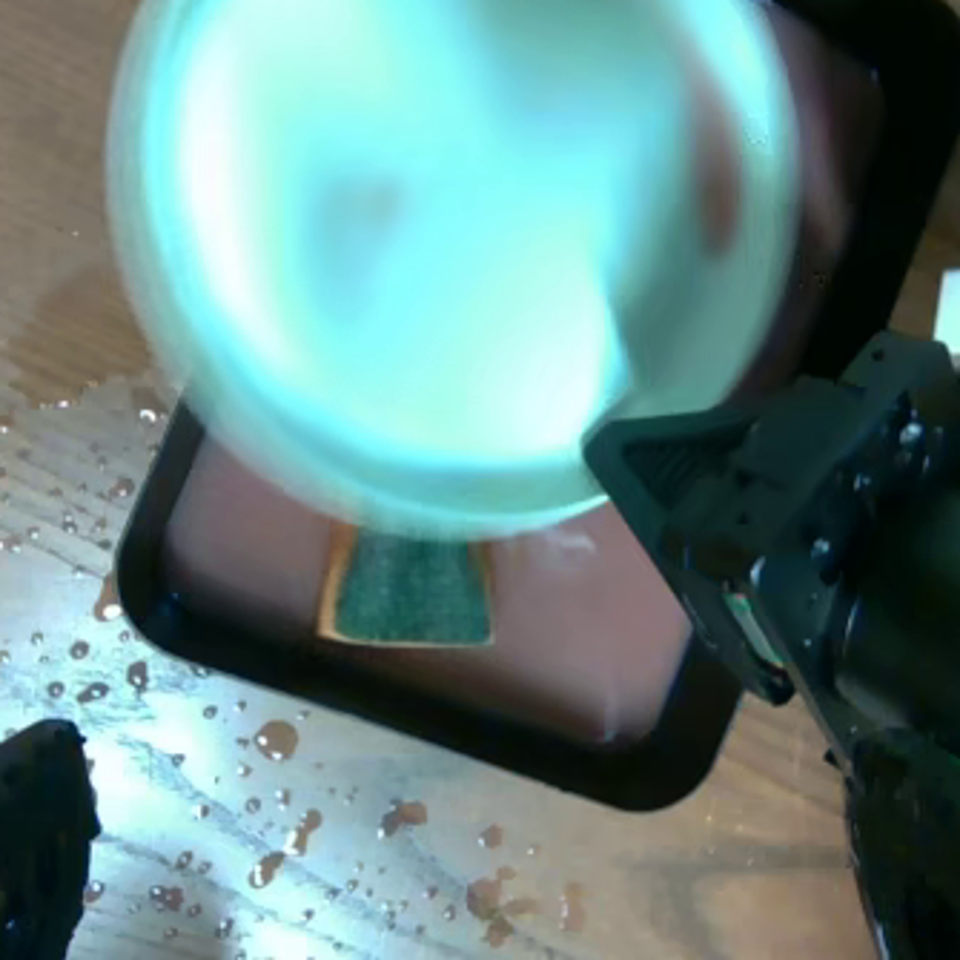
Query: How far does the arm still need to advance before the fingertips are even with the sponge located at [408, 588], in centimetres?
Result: Around 16.8 cm
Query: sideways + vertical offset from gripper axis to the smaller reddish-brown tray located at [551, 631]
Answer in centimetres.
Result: 2.6 cm right / 12.1 cm down
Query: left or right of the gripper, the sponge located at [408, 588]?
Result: Left
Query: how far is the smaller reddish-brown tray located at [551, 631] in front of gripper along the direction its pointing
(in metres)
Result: Around 0.182 m
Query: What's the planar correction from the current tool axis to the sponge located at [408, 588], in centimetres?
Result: 2.0 cm left / 9.4 cm down
